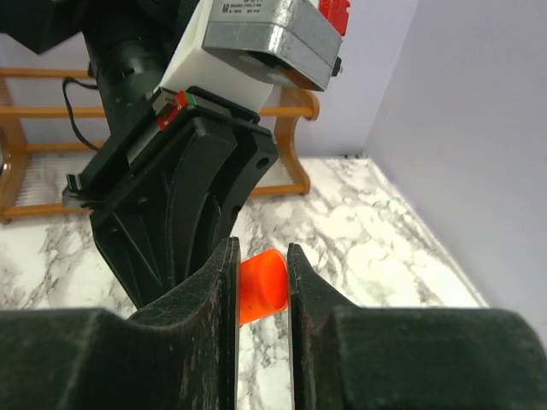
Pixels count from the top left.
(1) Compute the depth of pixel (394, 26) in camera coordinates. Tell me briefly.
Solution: The camera sees pixel (394, 26) at a depth of 66.3 centimetres.
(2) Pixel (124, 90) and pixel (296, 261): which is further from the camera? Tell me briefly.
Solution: For pixel (124, 90) versus pixel (296, 261), the deeper object is pixel (124, 90).
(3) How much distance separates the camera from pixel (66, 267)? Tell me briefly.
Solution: The distance from the camera to pixel (66, 267) is 44.4 centimetres.
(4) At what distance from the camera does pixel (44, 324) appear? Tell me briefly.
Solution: From where the picture was taken, pixel (44, 324) is about 3.3 centimetres away.
